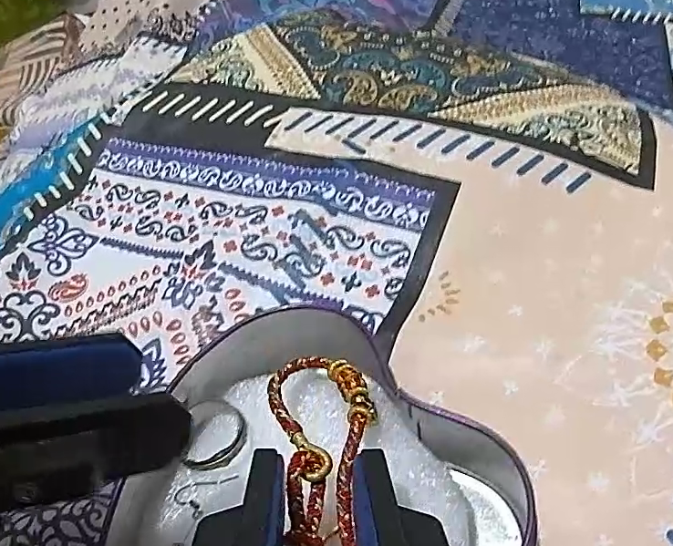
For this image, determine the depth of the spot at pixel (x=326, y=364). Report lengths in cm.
14.8 cm

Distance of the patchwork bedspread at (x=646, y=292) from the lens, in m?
0.165 m

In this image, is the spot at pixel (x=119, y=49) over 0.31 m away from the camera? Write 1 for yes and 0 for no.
1

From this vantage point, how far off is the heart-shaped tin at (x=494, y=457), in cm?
11.4 cm

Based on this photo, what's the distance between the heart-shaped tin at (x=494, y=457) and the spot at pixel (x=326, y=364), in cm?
5.3 cm

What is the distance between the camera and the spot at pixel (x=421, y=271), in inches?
7.7 in

